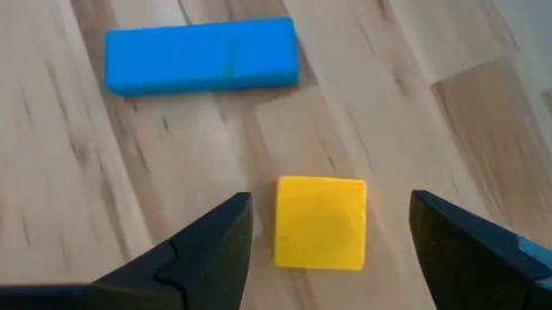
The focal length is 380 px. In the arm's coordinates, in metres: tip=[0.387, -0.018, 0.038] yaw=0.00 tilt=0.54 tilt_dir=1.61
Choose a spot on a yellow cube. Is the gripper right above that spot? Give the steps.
Yellow cube: at (318, 223)
Spot straight below the gripper: (330, 207)
Gap right in the picture ≈ -0.004 m
Gap up in the picture ≈ -0.006 m
Picture right, in the arm's axes = (cos(yaw), sin(yaw)) = (cos(0.00), sin(0.00)) = (1.000, 0.000)
Picture up, in the arm's axes = (-sin(yaw), cos(yaw)) = (0.000, 1.000)
Move = gap right × picture right + gap up × picture up = -0.004 × (1.000, 0.000) + (-0.006) × (0.000, 1.000) = (-0.004, -0.006) m
New position = tip + move = (0.387, -0.018) + (-0.004, -0.006) = (0.383, -0.024) m
Length of the move = √((-0.004)² + (-0.006)²) = 0.007 m
Lined up (within 0.02 m)? 0.007 < 0.02, so yes
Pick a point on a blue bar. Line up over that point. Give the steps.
Blue bar: at (201, 53)
Spot straight below the gripper: (330, 207)
Gap right in the picture ≈ -0.051 m
Gap up in the picture ≈ 0.061 m
Picture right, in the arm's axes = (cos(yaw), sin(yaw)) = (cos(0.00), sin(0.00)) = (1.000, 0.000)
Picture up, in the arm's axes = (-sin(yaw), cos(yaw)) = (0.000, 1.000)
Move = gap right × picture right + gap up × picture up = -0.051 × (1.000, 0.000) + 0.061 × (0.000, 1.000) = (-0.051, 0.061) m
New position = tip + move = (0.387, -0.018) + (-0.051, 0.061) = (0.336, 0.043) m
Length of the move = √((-0.051)² + 0.061²) = 0.080 m
Lined up before the move (within 0.02 m)? 0.080 ≥ 0.02, so no
